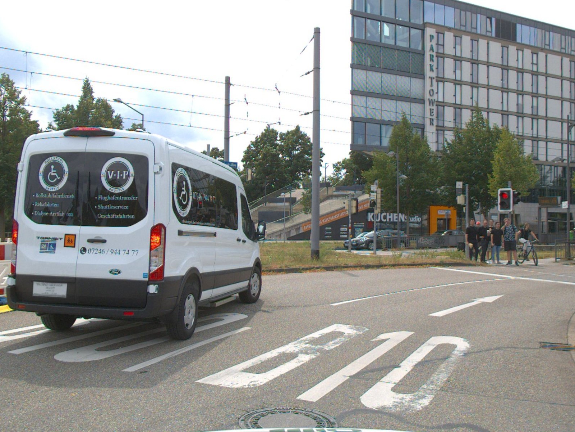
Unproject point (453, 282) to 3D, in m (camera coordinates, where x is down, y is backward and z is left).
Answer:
(1.77, -16.36, -4.67)

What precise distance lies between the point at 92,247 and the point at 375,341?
3.93 metres

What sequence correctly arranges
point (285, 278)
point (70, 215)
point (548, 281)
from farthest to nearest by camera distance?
point (548, 281) > point (285, 278) > point (70, 215)

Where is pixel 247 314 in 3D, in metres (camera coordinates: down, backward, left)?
(1.63, -10.09, 0.69)

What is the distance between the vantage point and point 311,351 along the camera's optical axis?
732cm

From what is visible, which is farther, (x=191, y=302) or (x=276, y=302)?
(x=276, y=302)

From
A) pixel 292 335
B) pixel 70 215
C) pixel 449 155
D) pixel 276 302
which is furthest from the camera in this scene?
pixel 449 155

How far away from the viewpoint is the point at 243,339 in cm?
796

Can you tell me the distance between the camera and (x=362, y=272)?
1840 centimetres

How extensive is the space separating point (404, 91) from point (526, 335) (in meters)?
64.5

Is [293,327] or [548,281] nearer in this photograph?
[293,327]

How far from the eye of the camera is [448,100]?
73.1 metres

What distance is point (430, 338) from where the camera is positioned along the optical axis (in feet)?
27.1

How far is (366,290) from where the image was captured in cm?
1389

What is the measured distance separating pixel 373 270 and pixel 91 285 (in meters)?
13.7

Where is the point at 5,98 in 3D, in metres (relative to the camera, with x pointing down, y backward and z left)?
(-9.44, -48.80, 23.75)

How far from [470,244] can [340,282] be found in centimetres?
1058

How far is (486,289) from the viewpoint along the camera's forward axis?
48.9 feet

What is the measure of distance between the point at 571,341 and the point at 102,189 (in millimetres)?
6695

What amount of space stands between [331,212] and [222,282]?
56.8 meters

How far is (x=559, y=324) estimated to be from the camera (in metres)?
9.82

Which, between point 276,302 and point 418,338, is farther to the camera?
point 276,302

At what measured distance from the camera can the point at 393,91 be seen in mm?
69332
